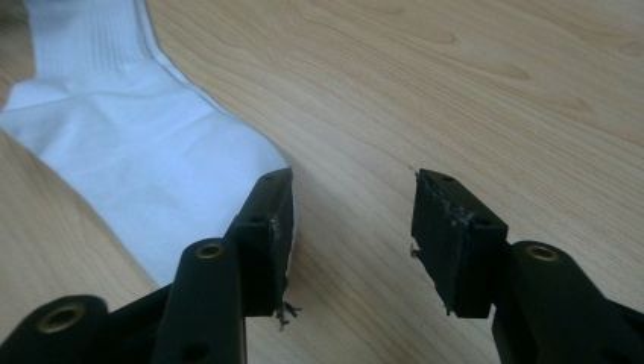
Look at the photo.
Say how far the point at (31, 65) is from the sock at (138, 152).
Around 118mm.
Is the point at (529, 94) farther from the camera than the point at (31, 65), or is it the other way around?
The point at (31, 65), by depth.
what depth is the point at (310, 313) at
Close to 151mm.
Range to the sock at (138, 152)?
Roughly 189mm.
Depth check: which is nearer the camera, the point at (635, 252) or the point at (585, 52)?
The point at (635, 252) is closest.
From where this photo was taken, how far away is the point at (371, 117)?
Close to 194mm.
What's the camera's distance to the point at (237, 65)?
I'd say 216mm.
